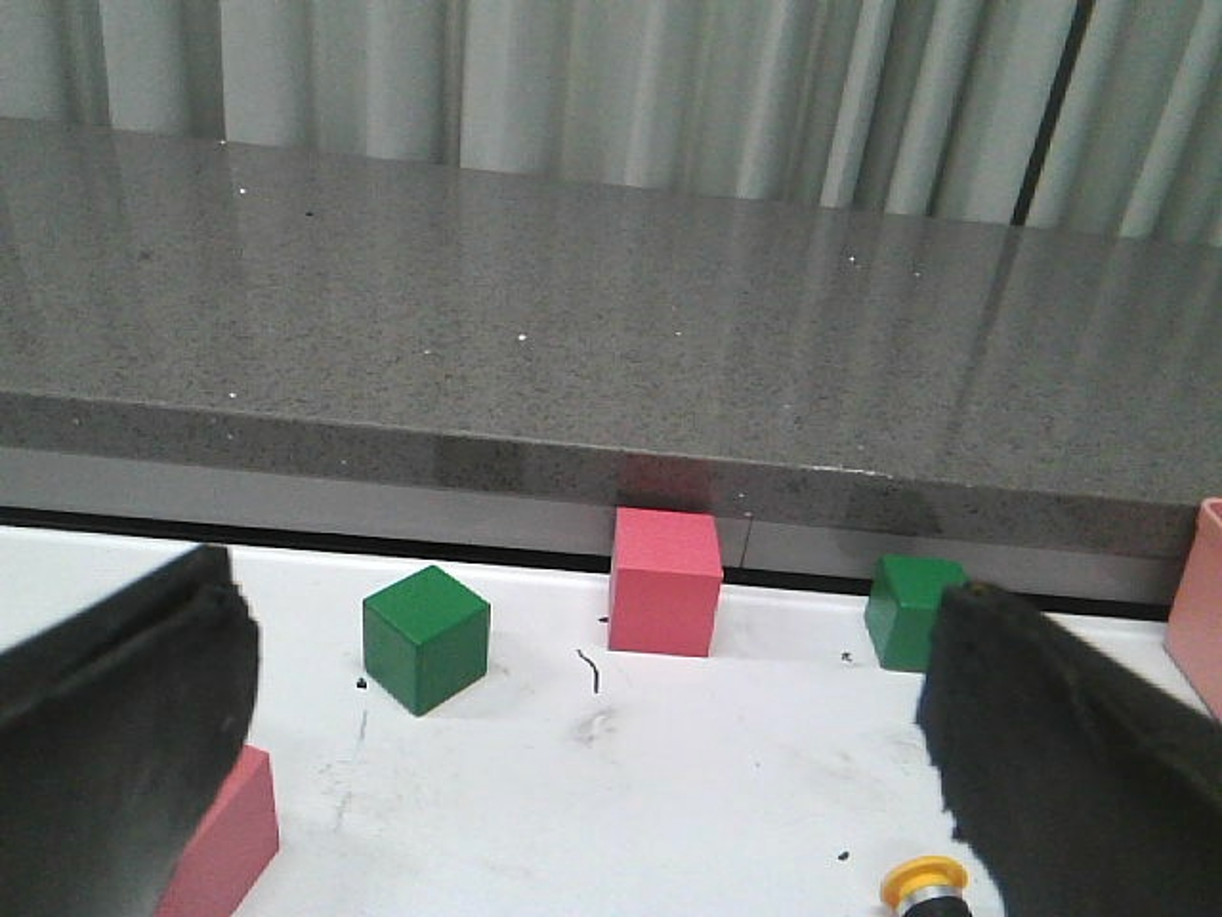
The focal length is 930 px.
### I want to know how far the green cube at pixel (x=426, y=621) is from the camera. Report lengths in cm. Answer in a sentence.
The green cube at pixel (x=426, y=621) has a depth from the camera of 47.9 cm.

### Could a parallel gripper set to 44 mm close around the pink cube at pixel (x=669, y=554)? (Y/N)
N

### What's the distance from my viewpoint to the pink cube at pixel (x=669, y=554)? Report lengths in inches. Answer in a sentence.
In camera coordinates, the pink cube at pixel (x=669, y=554) has a depth of 20.8 in.

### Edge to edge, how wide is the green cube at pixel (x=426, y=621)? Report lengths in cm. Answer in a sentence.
The width across the green cube at pixel (x=426, y=621) works out to 7.3 cm.

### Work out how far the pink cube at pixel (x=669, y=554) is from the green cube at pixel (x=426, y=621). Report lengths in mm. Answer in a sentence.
Taking depth into account, the pink cube at pixel (x=669, y=554) and the green cube at pixel (x=426, y=621) are 139 mm apart.

